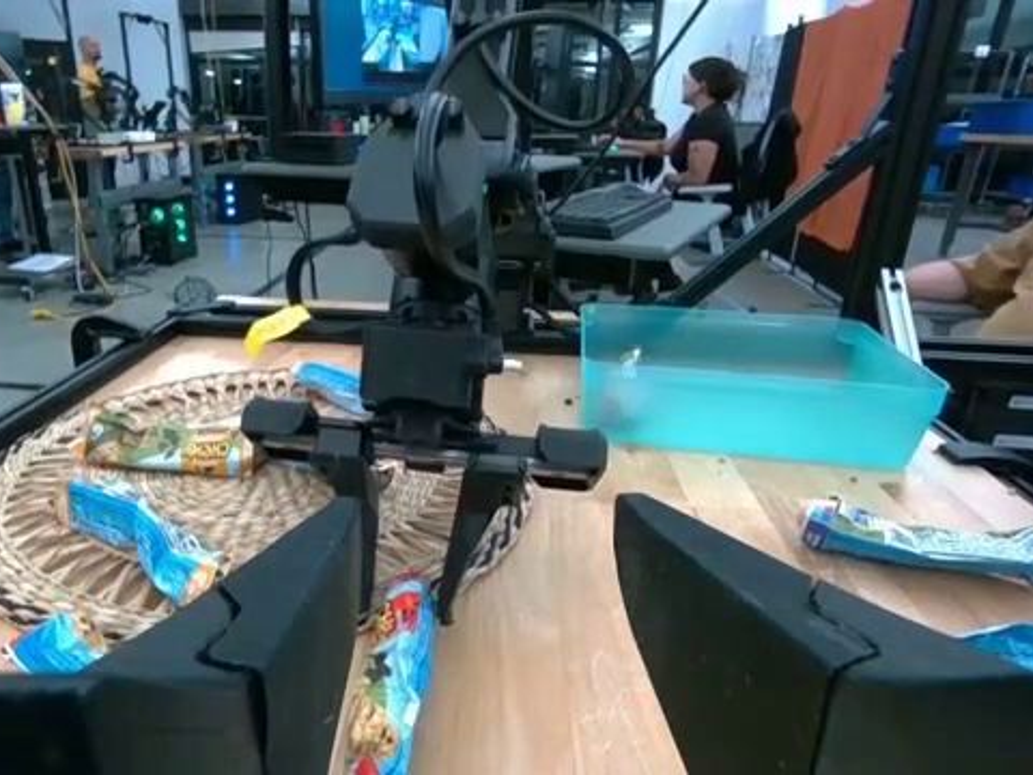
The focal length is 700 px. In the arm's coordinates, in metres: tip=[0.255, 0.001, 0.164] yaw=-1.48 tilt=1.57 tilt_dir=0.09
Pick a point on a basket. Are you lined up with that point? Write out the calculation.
Basket: at (37, 571)
Where the gripper would land, going straight down: below the image
Offset right in the image ≈ -0.212 m
Offset up in the image ≈ 0.221 m
Image right, in the arm's axes = (cos(yaw), sin(yaw)) = (cos(-1.48), sin(-1.48)) = (0.091, -0.996)
Image up, in the arm's axes = (-sin(yaw), cos(yaw)) = (0.996, 0.091)
Move = offset right × image right + offset up × image up = -0.212 × (0.091, -0.996) + 0.221 × (0.996, 0.091) = (0.201, 0.231) m
Target = tip + move = (0.255, 0.001) + (0.201, 0.231) = (0.456, 0.232) m
Length of the move = √(0.201² + 0.231²) = 0.306 m
Lined up (within 0.02 m)? 0.306 ≥ 0.02, so no
